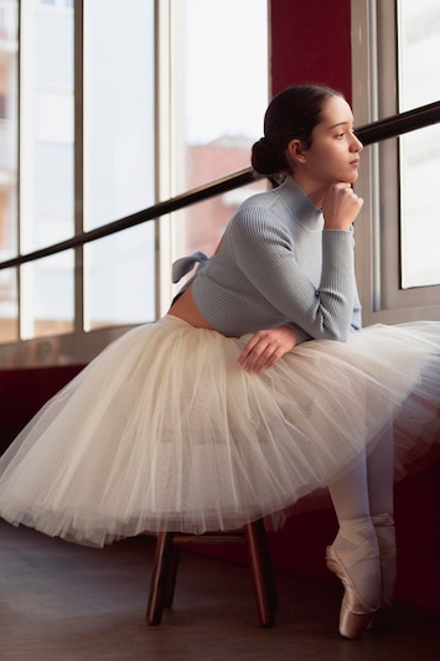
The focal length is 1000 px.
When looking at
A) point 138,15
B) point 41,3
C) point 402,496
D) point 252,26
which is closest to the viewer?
point 402,496

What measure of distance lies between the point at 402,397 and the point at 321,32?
3.77ft

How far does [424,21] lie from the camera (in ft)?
7.22

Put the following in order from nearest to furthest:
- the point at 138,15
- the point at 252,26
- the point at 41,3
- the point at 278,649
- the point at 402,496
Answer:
the point at 278,649 < the point at 402,496 < the point at 252,26 < the point at 138,15 < the point at 41,3

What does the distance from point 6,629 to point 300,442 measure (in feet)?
2.24

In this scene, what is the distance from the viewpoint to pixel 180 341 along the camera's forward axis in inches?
74.3

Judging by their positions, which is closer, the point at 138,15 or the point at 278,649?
the point at 278,649

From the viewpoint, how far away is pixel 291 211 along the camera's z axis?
73.7 inches

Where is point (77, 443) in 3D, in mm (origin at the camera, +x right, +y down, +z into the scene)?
(-257, 203, 1802)

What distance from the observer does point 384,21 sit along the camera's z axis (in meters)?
2.28

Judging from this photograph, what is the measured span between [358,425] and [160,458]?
338 mm

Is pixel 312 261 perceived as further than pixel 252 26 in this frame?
No

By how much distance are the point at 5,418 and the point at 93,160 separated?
1284mm

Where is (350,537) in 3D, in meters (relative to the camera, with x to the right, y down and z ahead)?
(0.22, 0.36, 1.73)

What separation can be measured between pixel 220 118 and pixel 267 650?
195 cm

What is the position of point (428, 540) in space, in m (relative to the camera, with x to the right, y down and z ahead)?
(0.42, 0.42, 2.03)

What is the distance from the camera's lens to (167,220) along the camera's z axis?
11.2 ft

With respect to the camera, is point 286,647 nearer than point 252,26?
Yes

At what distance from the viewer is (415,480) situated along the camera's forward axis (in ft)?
6.76

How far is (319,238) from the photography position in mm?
1933

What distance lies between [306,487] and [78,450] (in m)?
0.41

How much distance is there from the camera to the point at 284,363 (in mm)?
1765

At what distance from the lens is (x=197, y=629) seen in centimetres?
187
